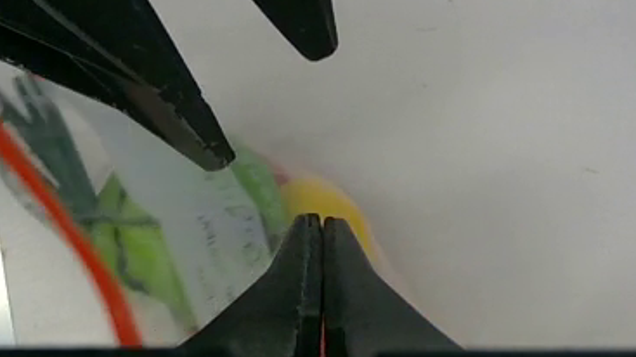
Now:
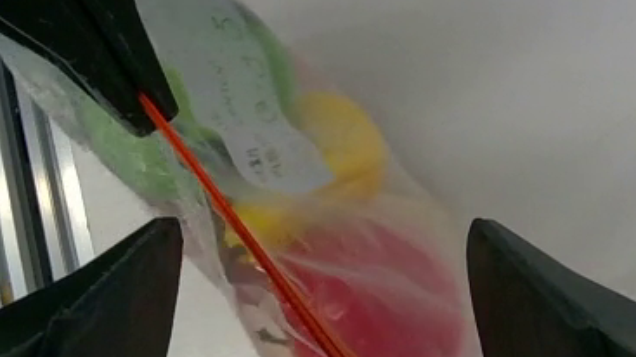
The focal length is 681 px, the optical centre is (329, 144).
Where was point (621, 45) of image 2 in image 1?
[564, 248]
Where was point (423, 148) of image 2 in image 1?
hidden
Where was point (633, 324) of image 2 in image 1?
on the gripper
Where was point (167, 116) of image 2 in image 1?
moved
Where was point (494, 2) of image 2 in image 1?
[451, 200]
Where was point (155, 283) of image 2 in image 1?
on the gripper
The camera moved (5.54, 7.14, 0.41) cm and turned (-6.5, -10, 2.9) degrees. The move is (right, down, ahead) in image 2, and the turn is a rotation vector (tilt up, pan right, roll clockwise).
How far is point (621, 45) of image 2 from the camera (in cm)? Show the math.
In image 1: (564, 248)
Lens distortion: small
Without the rotation = (564, 248) rotated by (6.5, 10, -2.9) degrees = (707, 159)
Parallax in y = 159 − 45 = 114 px
Pixels from centre = 159 − 144 = 15 px
Depth = (focal length × move down − pixels from centre × move ahead) / parallax = (681 × 7.14 − 15 × 0.41) / 114 = (4862.34 − 6.15) / 114 = 4856.19 / 114 = 42.6 cm
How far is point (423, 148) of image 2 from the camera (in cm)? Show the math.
In image 1: hidden, so can't triangulate
Depth ≈ 41.6 cm
